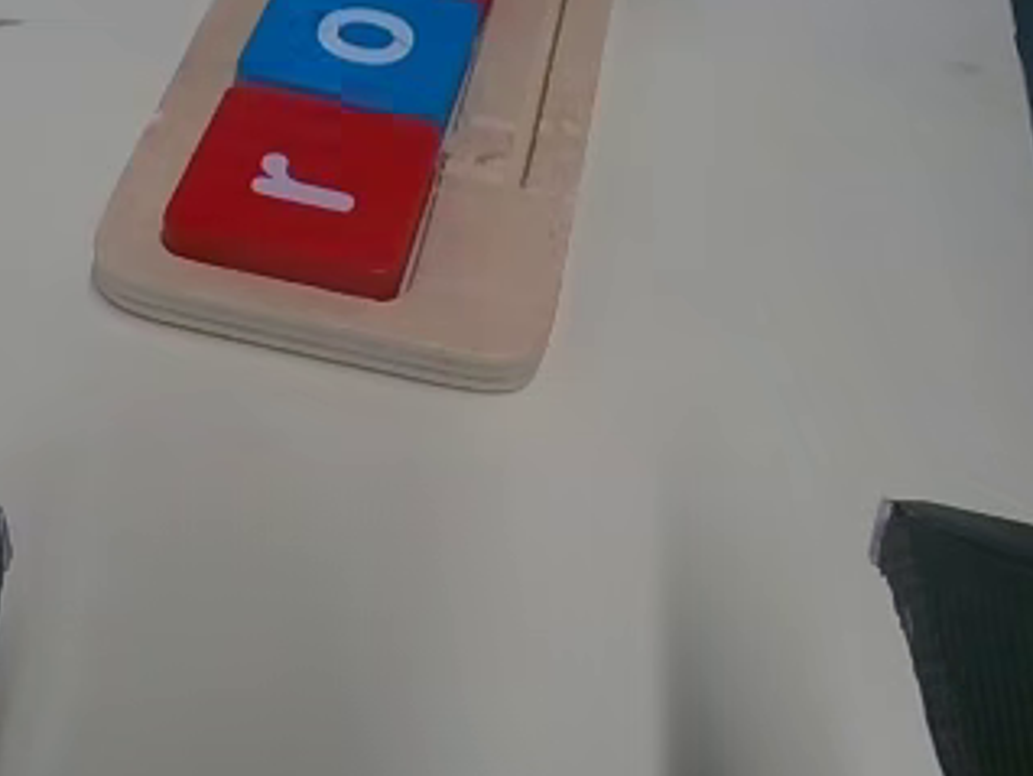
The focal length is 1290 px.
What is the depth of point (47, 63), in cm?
20.9
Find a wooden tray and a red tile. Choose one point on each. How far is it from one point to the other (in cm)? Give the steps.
Wooden tray: at (466, 326), depth: about 17.5 cm
Red tile: at (300, 189), depth: about 18.2 cm
Gap in the image plane: about 3.0 cm
Depth gap = 18.2 - 17.5 = 0.7 cm
Distance = sqrt(gap in the image plane^2 + depth gap^2) = sqrt(3.0^2 + 0.7^2) = 3.1 cm
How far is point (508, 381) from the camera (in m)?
0.17
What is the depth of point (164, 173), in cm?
19.0
